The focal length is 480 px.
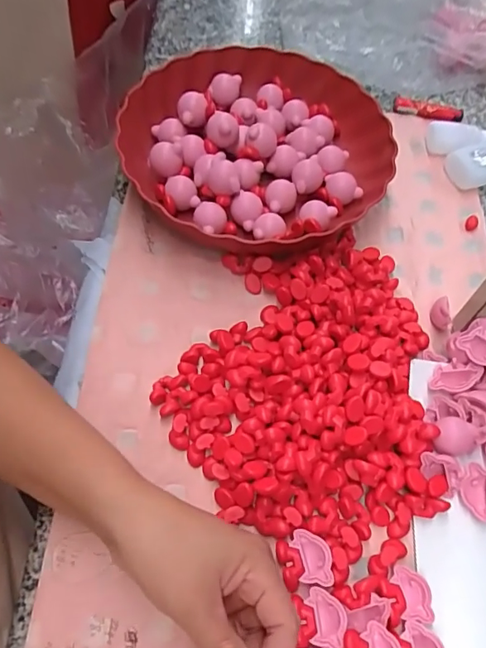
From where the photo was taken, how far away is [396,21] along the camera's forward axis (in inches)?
23.27

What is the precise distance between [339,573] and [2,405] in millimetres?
241

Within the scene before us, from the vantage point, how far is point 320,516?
12.37 inches

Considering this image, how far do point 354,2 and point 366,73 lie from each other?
0.12 m

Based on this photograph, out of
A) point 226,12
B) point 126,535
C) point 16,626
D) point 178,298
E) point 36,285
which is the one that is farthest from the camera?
point 36,285

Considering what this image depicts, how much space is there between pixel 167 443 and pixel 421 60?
0.49 meters

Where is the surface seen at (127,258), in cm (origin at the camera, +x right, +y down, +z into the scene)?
(-10.2, -5.5, 43.8)

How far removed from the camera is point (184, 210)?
454mm

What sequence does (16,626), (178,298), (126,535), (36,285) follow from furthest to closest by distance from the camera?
1. (36,285)
2. (178,298)
3. (16,626)
4. (126,535)

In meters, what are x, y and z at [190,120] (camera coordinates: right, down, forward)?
(-0.048, -0.186, 0.479)

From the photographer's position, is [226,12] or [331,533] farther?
[226,12]

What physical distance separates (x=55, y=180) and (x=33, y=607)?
0.83 m

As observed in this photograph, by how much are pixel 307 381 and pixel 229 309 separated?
0.333ft

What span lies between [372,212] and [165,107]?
219 millimetres

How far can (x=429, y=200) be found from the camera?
48.7 centimetres

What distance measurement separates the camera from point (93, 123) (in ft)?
3.70

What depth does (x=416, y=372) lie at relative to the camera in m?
0.37

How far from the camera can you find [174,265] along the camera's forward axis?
17.17 inches

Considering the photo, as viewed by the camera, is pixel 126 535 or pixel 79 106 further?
pixel 79 106

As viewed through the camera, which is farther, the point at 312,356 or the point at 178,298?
the point at 178,298

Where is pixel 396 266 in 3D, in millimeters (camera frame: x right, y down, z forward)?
(136, -48, 430)

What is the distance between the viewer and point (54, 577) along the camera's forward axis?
0.30 metres

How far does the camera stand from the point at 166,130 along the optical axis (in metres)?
0.48
